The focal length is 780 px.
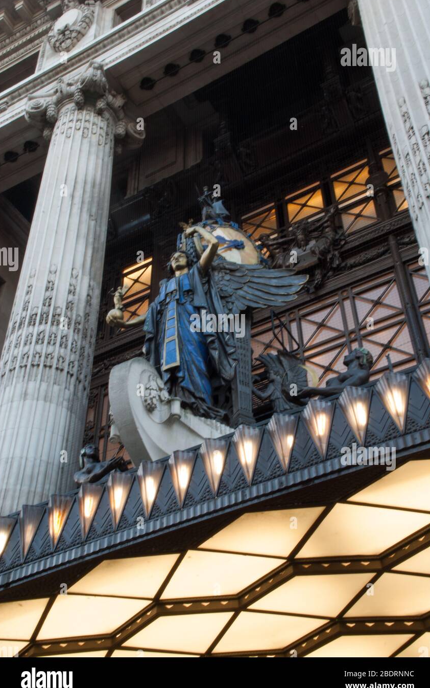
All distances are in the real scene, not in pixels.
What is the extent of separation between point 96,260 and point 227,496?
884 centimetres

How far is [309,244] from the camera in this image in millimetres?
19442

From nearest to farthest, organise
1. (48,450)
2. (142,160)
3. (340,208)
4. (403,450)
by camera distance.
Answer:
(403,450) < (48,450) < (340,208) < (142,160)

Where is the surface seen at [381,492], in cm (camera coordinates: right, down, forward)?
(200, 178, 929)

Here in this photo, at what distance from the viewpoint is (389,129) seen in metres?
13.1

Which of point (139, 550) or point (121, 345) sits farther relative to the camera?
point (121, 345)

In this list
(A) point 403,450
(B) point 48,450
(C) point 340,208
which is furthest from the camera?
(C) point 340,208

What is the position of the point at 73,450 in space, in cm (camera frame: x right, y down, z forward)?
(-258, 195, 1419)

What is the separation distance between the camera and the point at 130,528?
9875 mm

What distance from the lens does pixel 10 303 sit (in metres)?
24.1

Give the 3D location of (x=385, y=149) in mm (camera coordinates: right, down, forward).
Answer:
(4536, -5166, 20605)

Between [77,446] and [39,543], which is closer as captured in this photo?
[39,543]

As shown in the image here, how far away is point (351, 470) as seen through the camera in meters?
8.68

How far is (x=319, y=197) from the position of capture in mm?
21011

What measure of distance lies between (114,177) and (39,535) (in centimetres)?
1737

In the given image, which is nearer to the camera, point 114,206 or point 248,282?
point 248,282

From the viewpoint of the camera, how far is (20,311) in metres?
15.8

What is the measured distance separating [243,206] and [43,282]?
822 centimetres

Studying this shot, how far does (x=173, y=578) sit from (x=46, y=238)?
8.75 meters

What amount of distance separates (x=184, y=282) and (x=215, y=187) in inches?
325

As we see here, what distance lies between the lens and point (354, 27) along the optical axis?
22517 mm

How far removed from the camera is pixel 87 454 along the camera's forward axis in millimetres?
12733

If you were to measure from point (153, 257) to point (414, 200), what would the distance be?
12.3 m
